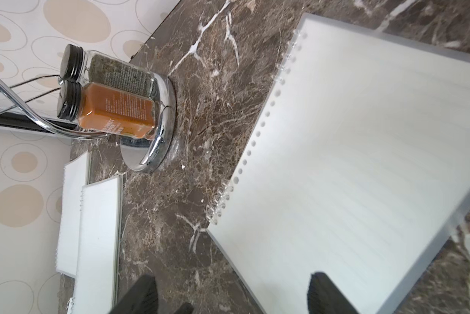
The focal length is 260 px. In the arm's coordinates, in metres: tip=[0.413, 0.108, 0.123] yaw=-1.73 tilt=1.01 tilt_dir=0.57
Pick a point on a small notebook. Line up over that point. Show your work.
Small notebook: pixel (391, 124)
Spot straight below the gripper: (353, 250)
Gap right in the picture ~ 0.031 m
Gap up in the picture ~ 0.076 m
Picture right, in the arm's axes = (cos(yaw), sin(yaw)) = (cos(-1.73), sin(-1.73)) = (-0.159, -0.987)
Picture up, in the arm's axes = (-sin(yaw), cos(yaw)) = (0.987, -0.159)
Move = gap right * picture right + gap up * picture up = 0.031 * (-0.159, -0.987) + 0.076 * (0.987, -0.159) = (0.070, -0.043) m
Goal = tip + move = (0.413, 0.108) + (0.070, -0.043) = (0.483, 0.065) m
Distance to move = sqrt(0.070**2 + (-0.043)**2) = 0.082 m
Lined up already (within 0.02 m)? 0.082 >= 0.02, so no
